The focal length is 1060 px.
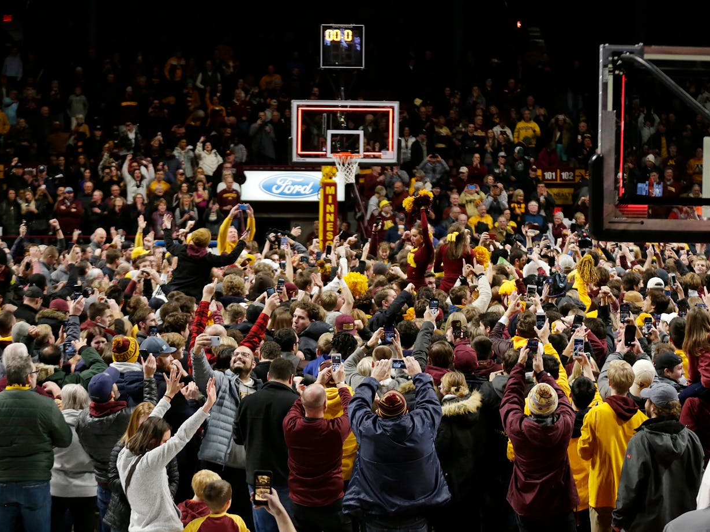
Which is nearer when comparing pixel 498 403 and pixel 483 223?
pixel 498 403

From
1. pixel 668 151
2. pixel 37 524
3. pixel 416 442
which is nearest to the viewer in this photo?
pixel 416 442

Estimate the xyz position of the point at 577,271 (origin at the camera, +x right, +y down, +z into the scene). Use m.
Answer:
(2.56, 0.07, 12.18)

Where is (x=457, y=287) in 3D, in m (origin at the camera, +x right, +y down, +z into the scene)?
(1.12, 0.23, 11.51)

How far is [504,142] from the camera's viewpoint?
80.5 ft

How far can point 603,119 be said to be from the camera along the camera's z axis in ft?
23.1

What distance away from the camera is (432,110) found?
26329 mm

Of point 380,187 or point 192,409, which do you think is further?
point 380,187

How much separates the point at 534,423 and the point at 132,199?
52.3 ft

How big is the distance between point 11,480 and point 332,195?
12.2 m

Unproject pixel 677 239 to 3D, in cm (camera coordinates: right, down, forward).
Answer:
(211, -17, 688)

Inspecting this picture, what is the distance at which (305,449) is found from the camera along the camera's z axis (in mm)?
7308

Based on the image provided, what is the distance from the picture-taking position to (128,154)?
22.9 m

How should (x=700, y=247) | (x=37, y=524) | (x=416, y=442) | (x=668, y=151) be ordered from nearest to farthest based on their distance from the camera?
(x=416, y=442) < (x=37, y=524) < (x=668, y=151) < (x=700, y=247)

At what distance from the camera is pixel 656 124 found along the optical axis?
9903mm

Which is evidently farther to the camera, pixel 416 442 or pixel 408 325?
pixel 408 325

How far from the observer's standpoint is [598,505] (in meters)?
7.60

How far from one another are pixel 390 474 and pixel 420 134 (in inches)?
708

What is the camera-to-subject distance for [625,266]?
51.1 feet

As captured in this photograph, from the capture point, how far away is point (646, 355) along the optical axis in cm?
837

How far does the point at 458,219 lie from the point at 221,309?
990 cm

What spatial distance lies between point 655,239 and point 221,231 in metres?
8.27

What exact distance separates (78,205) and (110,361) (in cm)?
1242
